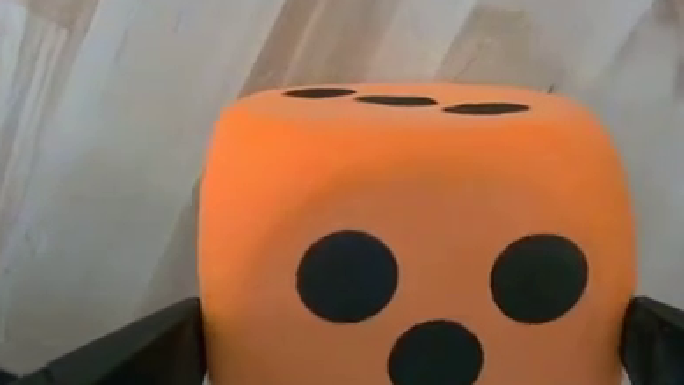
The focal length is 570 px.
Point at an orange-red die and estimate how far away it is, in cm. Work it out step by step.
Location: (417, 229)
Opposite edges: (203, 297), (628, 297)
Apparent size = 628 - 203 = 425 px
True size ≈ 7.6 cm
Distance from the camera = focal length × true size / apparent size = 570 × 7.6 / 425 = 10.2 cm
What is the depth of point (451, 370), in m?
0.10
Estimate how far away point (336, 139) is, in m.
0.10
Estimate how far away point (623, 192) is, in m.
0.10
